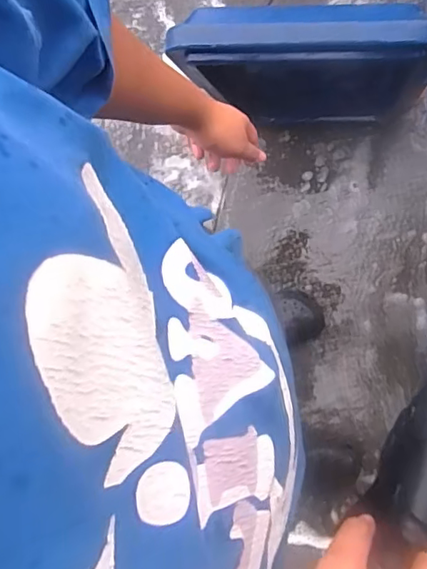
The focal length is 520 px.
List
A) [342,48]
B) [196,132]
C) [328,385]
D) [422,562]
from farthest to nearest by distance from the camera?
[328,385] > [342,48] > [196,132] > [422,562]

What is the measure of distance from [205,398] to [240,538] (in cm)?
7.8

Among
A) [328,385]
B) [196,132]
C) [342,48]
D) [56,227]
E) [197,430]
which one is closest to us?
[56,227]

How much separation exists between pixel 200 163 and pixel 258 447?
1.19 metres

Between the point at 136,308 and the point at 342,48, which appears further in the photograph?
the point at 342,48

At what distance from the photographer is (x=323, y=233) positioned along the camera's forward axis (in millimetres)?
1380

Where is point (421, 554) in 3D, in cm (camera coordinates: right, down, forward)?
(14.0, 16.9, 37.2)

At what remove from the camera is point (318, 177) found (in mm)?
1372

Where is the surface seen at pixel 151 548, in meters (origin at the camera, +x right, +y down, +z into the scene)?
(-0.020, 0.103, 0.265)

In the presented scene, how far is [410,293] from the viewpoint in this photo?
1.32m

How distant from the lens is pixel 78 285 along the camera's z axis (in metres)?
0.21

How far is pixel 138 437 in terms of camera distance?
0.25 meters

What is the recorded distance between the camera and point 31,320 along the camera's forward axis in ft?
0.61

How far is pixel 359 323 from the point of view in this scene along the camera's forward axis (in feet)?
4.50

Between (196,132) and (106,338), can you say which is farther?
(196,132)

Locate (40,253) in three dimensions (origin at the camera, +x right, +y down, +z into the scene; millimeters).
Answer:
(-54, -13, 190)

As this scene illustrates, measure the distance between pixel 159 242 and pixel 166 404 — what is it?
8.9 cm

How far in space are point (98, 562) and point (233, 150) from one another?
0.48m

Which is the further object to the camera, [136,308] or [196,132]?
[196,132]

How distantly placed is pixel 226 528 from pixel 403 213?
1.17 meters

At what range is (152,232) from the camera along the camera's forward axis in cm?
30.3

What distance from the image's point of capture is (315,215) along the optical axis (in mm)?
1384

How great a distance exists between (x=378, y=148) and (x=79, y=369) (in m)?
1.27
